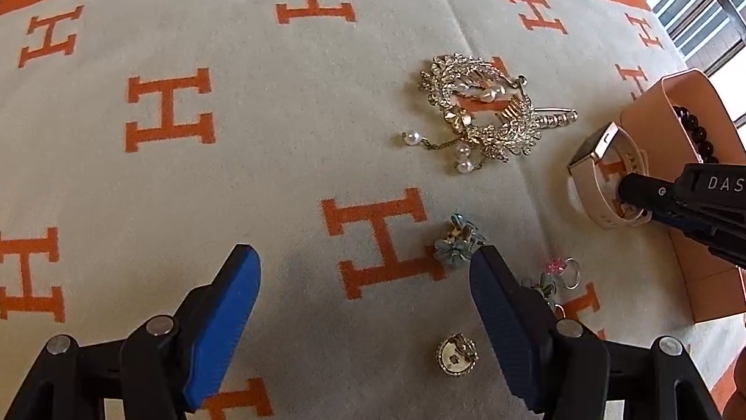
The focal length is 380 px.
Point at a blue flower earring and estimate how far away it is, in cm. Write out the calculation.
Location: (456, 249)
Endpoints: (442, 263), (472, 223)
Size in pixels = sqrt((472 - 442)^2 + (263 - 223)^2) = 50 px
Real size ≈ 2.2 cm
Distance from the camera = focal length * real size / size in pixels = 380 * 2.2 / 50 = 16.7 cm
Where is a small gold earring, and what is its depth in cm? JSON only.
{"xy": [456, 354], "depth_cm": 14.4}
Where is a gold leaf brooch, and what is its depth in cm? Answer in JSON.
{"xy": [478, 114], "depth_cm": 20.0}
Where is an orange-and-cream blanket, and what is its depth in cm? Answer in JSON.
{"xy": [179, 200], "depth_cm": 15.0}
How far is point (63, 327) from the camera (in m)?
0.113
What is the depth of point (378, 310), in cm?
14.8
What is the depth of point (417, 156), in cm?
18.2
